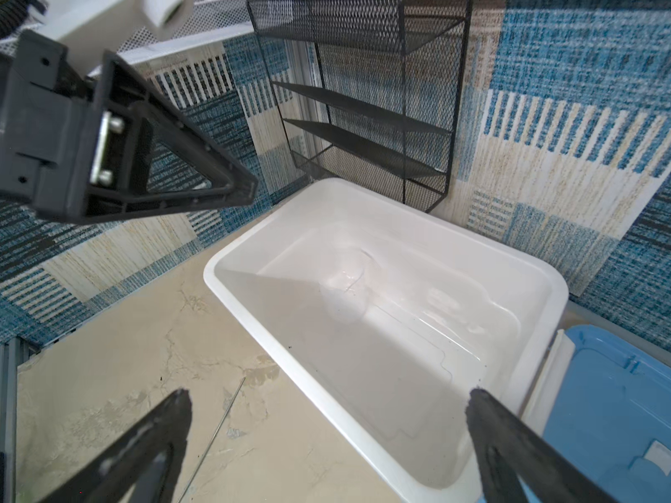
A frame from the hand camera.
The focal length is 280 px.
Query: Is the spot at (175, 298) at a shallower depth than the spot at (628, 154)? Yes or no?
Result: No.
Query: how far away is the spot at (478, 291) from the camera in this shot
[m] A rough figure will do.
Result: About 0.35 meters.
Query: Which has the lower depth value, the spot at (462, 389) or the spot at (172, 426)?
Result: The spot at (172, 426).
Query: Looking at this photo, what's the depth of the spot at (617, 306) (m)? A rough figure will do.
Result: About 0.42 meters.
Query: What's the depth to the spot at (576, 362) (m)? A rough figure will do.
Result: About 0.38 meters.
